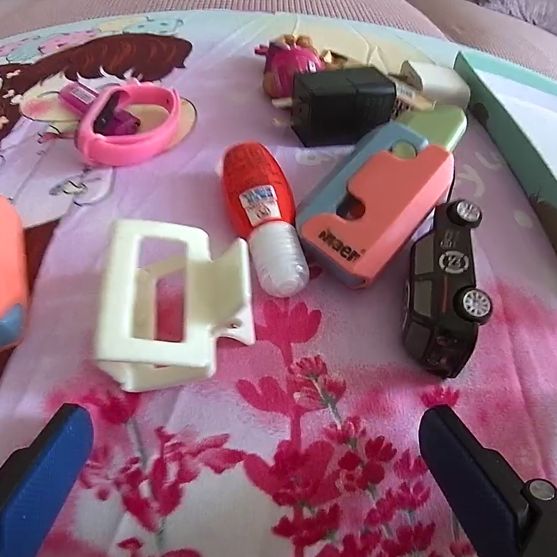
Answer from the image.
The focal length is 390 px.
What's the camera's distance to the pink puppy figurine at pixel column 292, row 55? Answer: ~19.3 centimeters
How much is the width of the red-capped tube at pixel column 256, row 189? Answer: ~2.4 centimeters
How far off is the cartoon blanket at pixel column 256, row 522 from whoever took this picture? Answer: ~9.8 centimeters
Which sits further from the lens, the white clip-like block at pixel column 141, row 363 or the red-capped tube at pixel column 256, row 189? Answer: The red-capped tube
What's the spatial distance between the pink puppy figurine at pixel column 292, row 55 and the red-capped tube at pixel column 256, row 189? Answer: ~10.9 centimeters
